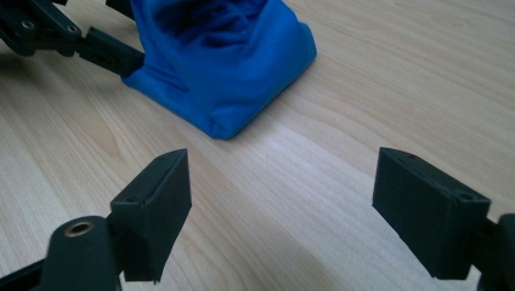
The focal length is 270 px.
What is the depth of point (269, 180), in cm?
15.4
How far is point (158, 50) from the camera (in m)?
0.179
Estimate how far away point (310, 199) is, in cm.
14.7
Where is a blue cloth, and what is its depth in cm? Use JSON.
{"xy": [230, 47], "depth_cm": 16.0}
